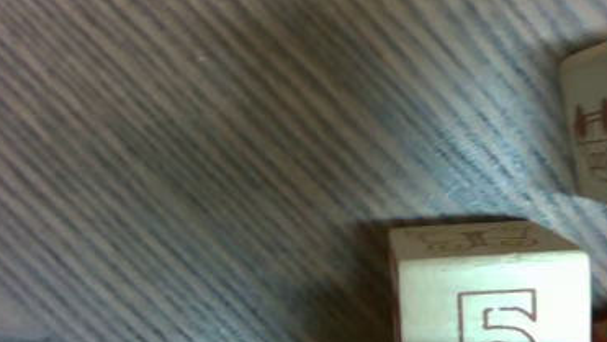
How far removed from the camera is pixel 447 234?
9.9 centimetres

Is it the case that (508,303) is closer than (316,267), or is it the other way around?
(508,303)

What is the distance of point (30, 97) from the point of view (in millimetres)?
116

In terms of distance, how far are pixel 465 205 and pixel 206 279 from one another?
2.23 inches

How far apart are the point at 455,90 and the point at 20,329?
10.6 cm

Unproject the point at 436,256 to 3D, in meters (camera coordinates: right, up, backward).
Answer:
(0.022, -0.014, -0.085)

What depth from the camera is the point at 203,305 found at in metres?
0.12

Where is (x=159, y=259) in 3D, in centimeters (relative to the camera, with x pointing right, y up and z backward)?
(-3.0, -1.9, -11.6)

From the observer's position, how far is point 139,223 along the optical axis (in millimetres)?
115

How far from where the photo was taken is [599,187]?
0.09 meters

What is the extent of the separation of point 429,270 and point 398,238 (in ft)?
0.06

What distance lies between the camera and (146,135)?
11.4 cm

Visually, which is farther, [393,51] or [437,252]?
[393,51]

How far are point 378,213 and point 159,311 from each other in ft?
0.17

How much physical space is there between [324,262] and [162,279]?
3.5 cm

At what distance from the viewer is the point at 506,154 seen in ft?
0.35

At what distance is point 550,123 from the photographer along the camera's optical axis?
105 mm

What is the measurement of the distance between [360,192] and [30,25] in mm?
75

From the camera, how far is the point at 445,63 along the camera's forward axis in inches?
4.20

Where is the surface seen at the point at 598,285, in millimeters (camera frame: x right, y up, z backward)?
(63, -24, -106)

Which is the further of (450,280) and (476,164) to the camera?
(476,164)
